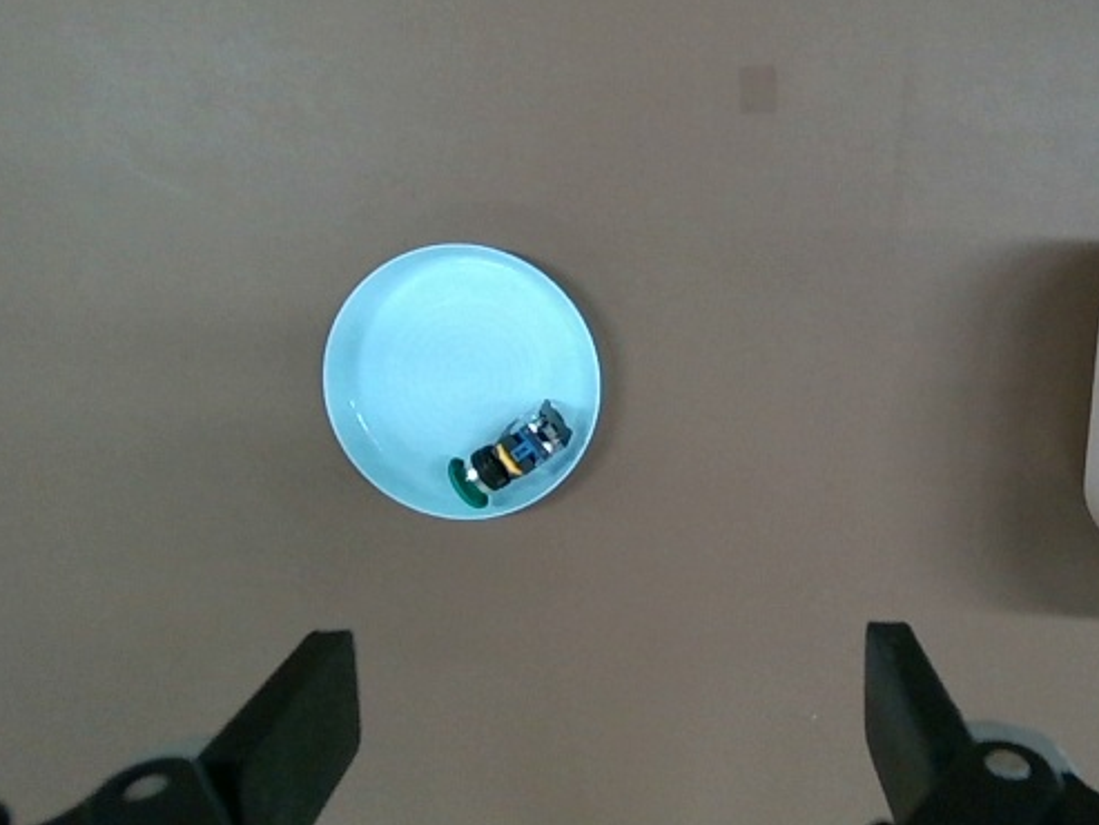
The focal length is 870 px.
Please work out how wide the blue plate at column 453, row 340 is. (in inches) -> around 7.3 in
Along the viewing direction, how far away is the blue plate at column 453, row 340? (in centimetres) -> around 58.1 cm
